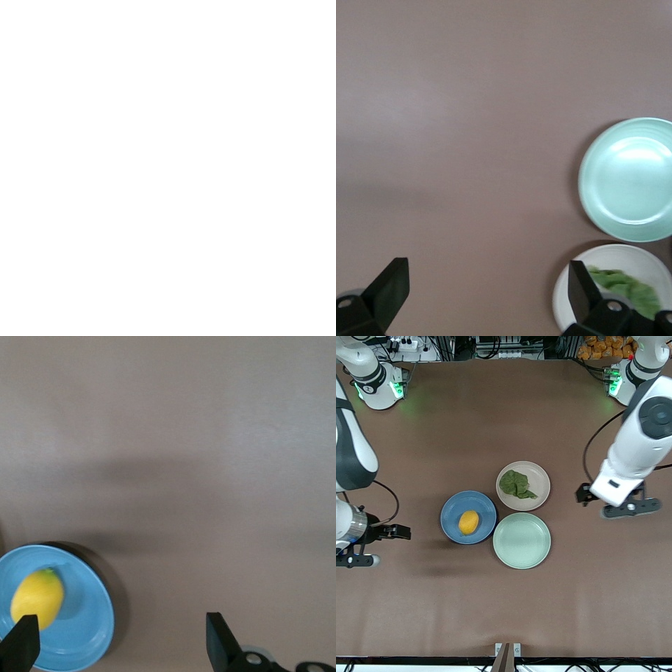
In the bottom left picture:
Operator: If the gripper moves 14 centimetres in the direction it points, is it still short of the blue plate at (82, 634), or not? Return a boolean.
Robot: true
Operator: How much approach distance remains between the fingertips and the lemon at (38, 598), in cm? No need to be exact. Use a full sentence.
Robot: The lemon at (38, 598) lies ahead of the gripper tips, along the gripper axis, by 19 centimetres.
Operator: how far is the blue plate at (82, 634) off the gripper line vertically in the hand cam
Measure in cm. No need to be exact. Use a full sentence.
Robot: In the eye-in-hand camera, the up/down gap between the gripper's aim and the blue plate at (82, 634) is 15 centimetres down.
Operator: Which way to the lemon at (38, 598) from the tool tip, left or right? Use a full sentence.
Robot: In this image, the lemon at (38, 598) sits on the gripper's left.
